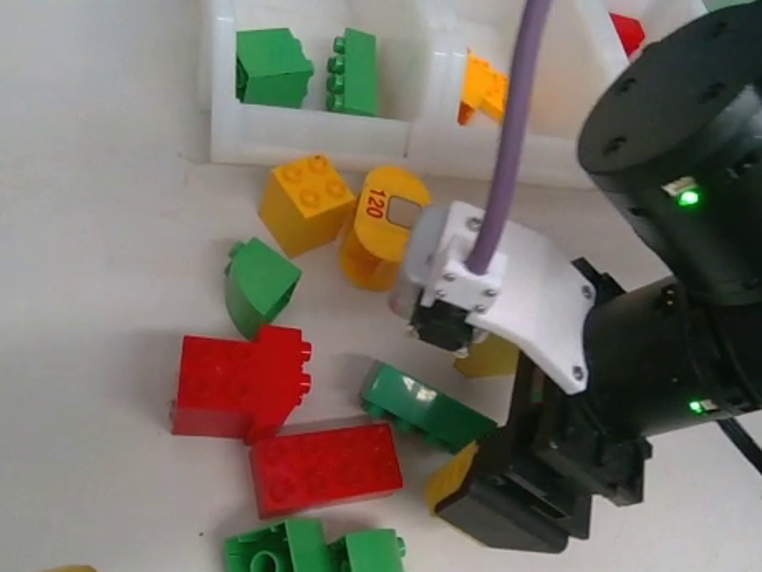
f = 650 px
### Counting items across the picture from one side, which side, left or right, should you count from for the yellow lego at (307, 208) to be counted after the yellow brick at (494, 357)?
right

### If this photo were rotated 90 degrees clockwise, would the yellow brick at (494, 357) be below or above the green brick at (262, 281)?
below

